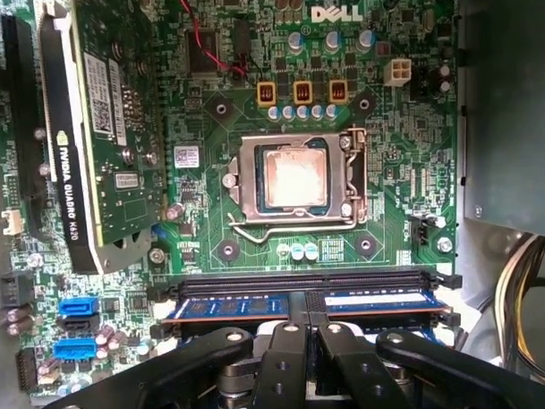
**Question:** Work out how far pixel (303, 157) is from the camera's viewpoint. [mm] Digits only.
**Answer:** 184

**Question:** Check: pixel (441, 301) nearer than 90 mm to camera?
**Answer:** No.

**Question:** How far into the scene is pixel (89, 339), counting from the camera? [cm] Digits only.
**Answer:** 19.4

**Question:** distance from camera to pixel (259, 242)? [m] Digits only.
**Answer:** 0.193

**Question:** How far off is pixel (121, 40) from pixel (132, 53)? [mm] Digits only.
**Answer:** 11

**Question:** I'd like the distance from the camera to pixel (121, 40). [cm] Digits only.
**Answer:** 14.3

